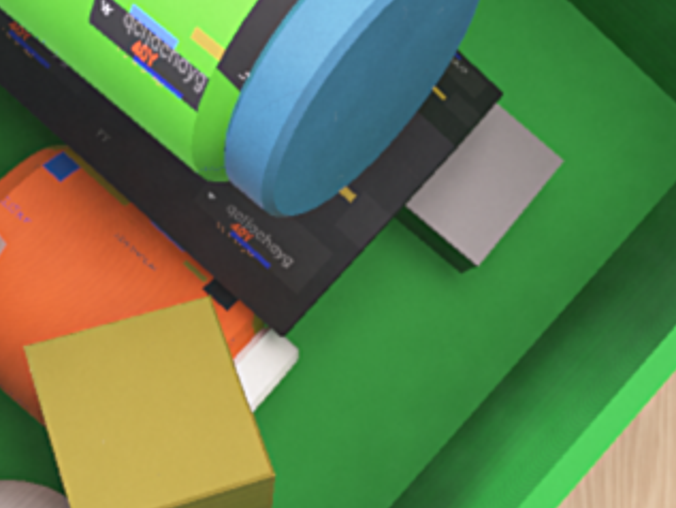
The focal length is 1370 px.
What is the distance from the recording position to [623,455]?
1.646 feet

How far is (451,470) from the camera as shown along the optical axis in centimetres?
44.3

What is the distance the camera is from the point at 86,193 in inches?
16.84

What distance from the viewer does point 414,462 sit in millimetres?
493

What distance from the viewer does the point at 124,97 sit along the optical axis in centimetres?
31.8

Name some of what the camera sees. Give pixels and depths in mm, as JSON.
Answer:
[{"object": "block", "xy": [154, 442], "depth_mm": 342}]

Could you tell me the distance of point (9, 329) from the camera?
0.42 metres

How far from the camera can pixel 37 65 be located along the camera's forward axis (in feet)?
1.38

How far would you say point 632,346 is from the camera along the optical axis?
0.36 m

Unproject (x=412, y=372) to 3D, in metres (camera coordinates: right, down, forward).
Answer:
(0.027, 0.043, 0.496)

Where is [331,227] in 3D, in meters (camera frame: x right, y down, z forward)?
(-0.002, -0.008, 0.406)
